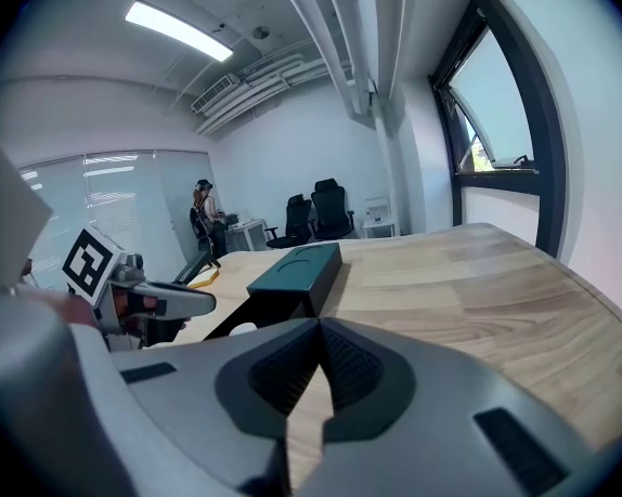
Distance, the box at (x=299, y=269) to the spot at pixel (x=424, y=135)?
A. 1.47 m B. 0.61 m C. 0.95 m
A. 1.47 m
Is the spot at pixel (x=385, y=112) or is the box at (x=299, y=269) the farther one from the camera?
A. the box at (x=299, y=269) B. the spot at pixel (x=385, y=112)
B. the spot at pixel (x=385, y=112)
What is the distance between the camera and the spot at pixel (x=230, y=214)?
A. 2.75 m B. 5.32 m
A. 2.75 m
